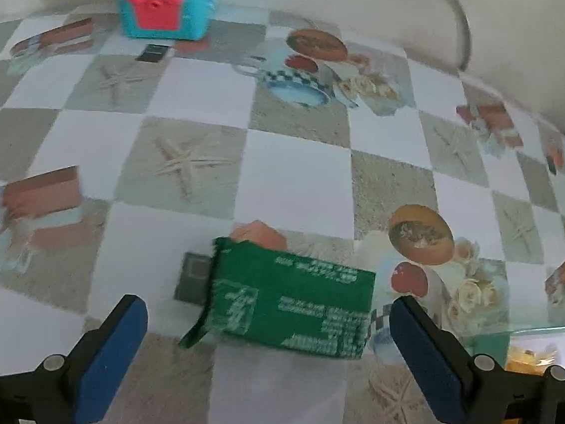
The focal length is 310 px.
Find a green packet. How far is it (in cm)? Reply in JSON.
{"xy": [274, 298], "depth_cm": 12.2}
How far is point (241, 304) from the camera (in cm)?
11.9
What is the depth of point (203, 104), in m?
0.19
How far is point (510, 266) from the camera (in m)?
0.18
